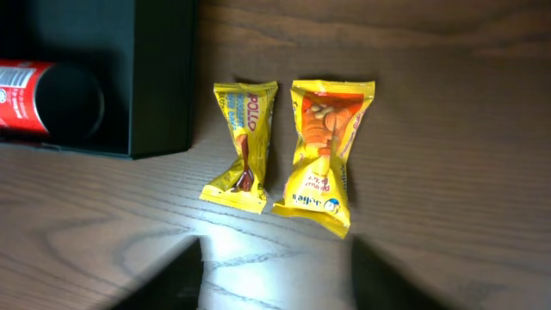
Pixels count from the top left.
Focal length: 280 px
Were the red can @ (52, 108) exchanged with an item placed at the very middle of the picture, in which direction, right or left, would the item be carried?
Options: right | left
left

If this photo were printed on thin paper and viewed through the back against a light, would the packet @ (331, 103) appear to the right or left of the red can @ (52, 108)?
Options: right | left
left

